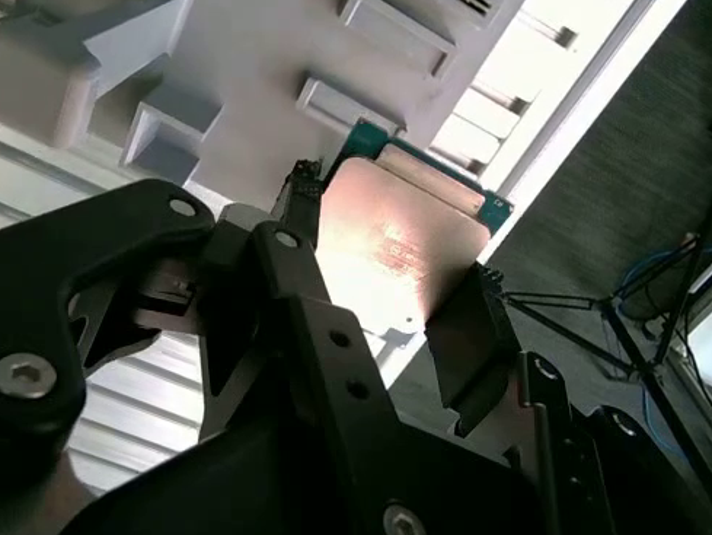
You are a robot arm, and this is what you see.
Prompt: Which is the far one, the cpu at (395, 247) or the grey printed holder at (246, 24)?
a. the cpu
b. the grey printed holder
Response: b. the grey printed holder

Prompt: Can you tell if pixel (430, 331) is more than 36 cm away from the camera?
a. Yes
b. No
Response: b. No

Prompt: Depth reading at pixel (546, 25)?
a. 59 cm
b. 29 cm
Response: b. 29 cm

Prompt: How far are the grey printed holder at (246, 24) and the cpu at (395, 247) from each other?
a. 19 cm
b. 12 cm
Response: a. 19 cm

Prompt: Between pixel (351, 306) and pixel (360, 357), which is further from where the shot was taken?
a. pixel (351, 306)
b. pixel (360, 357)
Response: a. pixel (351, 306)

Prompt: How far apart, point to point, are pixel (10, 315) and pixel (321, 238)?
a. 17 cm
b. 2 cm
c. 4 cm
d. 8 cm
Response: d. 8 cm

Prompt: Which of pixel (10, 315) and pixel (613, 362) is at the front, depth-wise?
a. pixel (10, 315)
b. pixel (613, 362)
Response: a. pixel (10, 315)

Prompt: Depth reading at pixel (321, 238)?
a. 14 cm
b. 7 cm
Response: a. 14 cm

